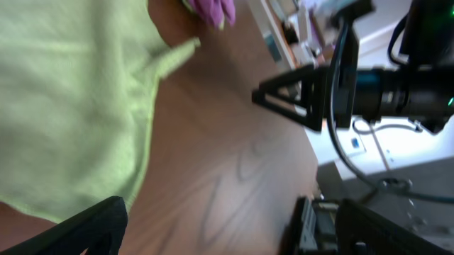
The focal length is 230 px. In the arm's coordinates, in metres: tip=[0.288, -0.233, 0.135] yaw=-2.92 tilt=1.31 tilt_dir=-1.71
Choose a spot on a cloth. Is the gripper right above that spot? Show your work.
Cloth: at (87, 57)
Where the gripper would land: (64, 248)
Offset right in the image: about -0.052 m, after correcting for the viewing angle (in raw pixels, the point is right of the landing spot)
Offset up in the image: about 0.160 m
Image right, in the arm's axes = (cos(yaw), sin(yaw)) = (cos(-2.92), sin(-2.92)) = (-0.976, -0.220)
Image up, in the arm's axes = (-sin(yaw), cos(yaw)) = (0.220, -0.976)
Move = offset right * image right + offset up * image up = -0.052 * (-0.976, -0.220) + 0.160 * (0.220, -0.976) = (0.086, -0.145) m
New position = tip + move = (0.288, -0.233) + (0.086, -0.145) = (0.374, -0.378) m
Length of the move = sqrt(0.086^2 + (-0.145)^2) = 0.169 m
Lined up (within 0.02 m)? 0.169 >= 0.02, so no
